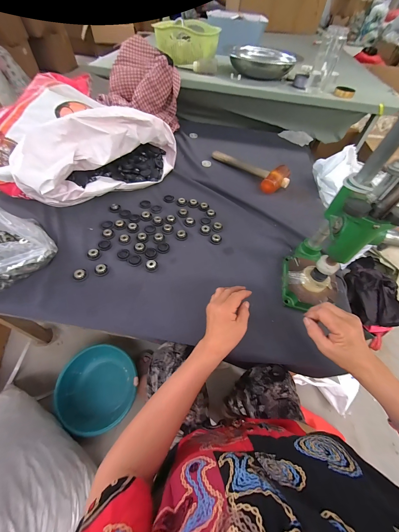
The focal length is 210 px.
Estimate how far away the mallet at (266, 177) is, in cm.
75.0
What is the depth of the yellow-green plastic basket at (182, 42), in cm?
84.8
